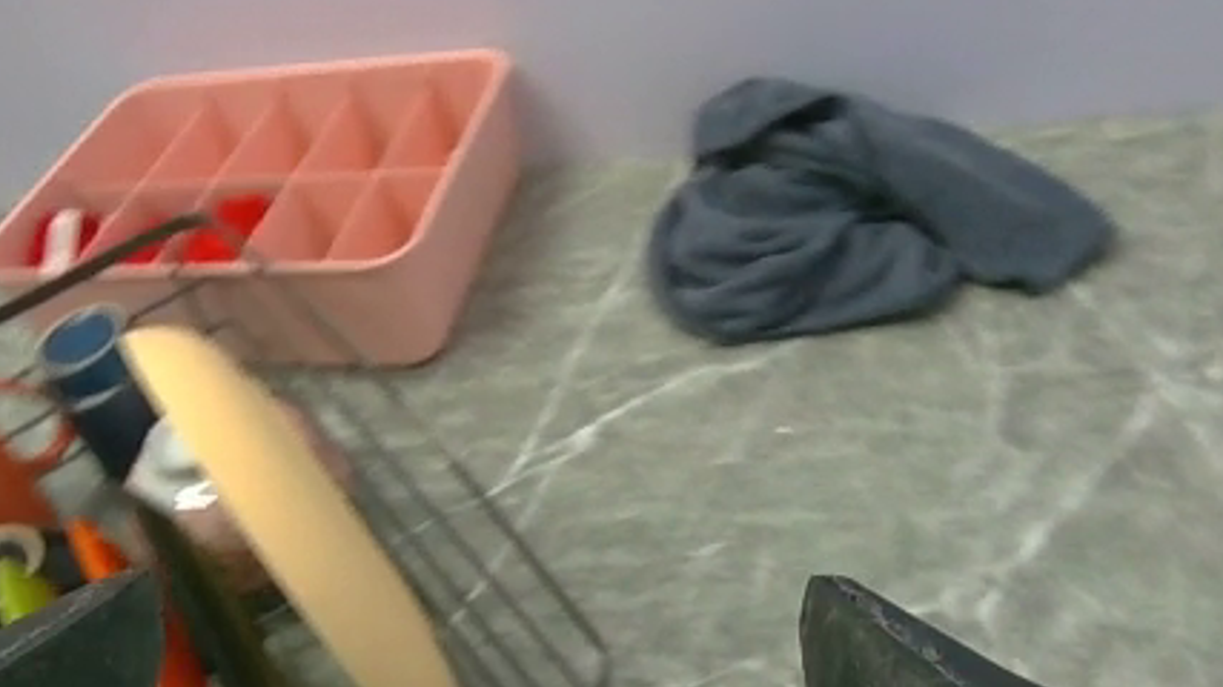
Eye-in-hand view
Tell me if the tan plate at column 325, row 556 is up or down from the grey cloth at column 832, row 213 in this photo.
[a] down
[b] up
[a] down
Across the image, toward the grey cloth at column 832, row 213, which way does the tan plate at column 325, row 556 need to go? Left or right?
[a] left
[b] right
[b] right
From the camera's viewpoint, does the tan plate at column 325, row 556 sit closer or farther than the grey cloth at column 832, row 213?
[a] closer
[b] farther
[a] closer
